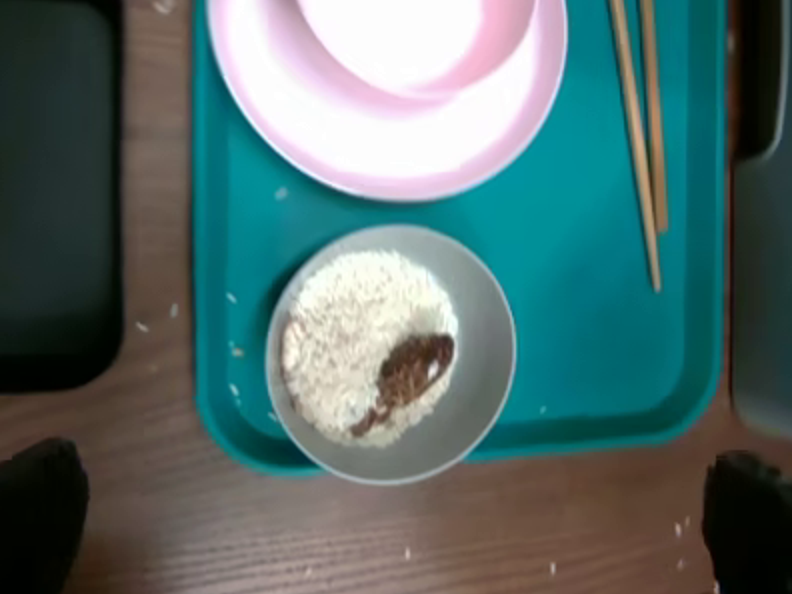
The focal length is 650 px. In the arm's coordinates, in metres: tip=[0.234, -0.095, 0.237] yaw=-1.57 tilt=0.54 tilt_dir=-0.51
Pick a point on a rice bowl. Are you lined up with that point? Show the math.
Rice bowl: at (495, 349)
Where the gripper would land: (259, 314)
Error right in the image ≈ 0.115 m
Error up in the image ≈ -0.016 m
Image right, in the arm's axes = (cos(yaw), sin(yaw)) = (cos(-1.57), sin(-1.57)) = (0.001, -1.000)
Image up, in the arm's axes = (-sin(yaw), cos(yaw)) = (1.000, 0.001)
Move = error right · image right + error up · image up = 0.115 · (0.001, -1.000) + (-0.016) · (1.000, 0.001) = (-0.016, -0.115) m
New position = tip + move = (0.234, -0.095) + (-0.016, -0.115) = (0.218, -0.210) m
Length of the move = √((-0.016)² + (-0.115)²) = 0.116 m
Lined up (within 0.02 m)? 0.116 ≥ 0.02, so no
